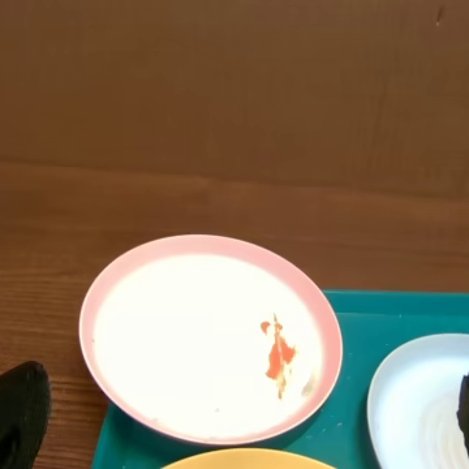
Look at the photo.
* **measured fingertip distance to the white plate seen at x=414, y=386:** 24.0 cm
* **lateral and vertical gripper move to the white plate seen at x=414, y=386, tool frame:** right: 11.1 cm, down: 15.2 cm
